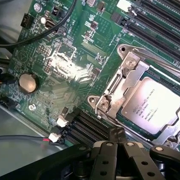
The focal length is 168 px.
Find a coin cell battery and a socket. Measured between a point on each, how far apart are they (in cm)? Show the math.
Coin cell battery: pixel (27, 82), depth ~ 17.1 cm
Socket: pixel (114, 93), depth ~ 15.2 cm
Gap across the image ~ 8.8 cm
Depth gap = 17.1 - 15.2 = 1.9 cm
Distance = sqrt(gap across the image**2 + depth gap**2) = sqrt(8.8**2 + 1.9**2) = 9.0 cm
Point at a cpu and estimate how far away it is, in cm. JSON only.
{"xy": [154, 105], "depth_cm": 14.4}
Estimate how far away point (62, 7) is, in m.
0.150
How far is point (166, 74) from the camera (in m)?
0.139
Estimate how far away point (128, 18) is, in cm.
13.8
